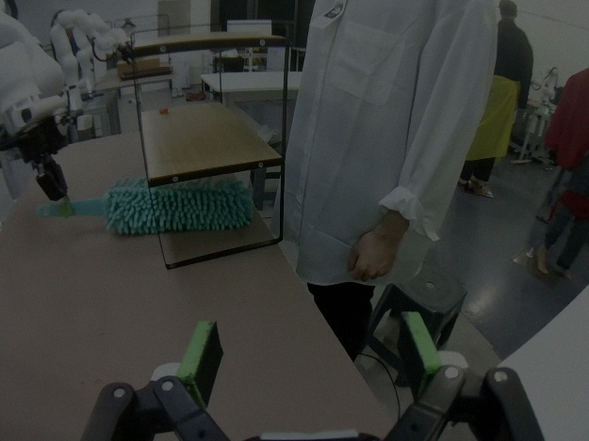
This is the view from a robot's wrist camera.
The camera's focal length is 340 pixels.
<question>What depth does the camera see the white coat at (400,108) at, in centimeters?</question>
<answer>53.3 cm</answer>
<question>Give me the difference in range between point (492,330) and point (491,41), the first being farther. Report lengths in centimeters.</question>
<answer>103.5 cm</answer>
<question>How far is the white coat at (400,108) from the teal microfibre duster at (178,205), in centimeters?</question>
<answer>43.1 cm</answer>
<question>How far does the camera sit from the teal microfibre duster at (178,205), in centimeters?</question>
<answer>60.2 cm</answer>
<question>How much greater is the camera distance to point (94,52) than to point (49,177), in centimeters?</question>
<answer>154.0 cm</answer>
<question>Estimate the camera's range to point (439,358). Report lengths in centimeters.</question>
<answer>9.8 cm</answer>
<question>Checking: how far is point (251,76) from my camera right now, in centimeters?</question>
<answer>221.5 cm</answer>
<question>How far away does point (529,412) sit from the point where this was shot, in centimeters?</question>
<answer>6.6 cm</answer>
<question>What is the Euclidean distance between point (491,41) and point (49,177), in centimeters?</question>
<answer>74.2 cm</answer>
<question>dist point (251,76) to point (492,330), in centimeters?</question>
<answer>217.1 cm</answer>
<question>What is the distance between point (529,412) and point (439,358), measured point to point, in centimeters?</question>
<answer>3.7 cm</answer>
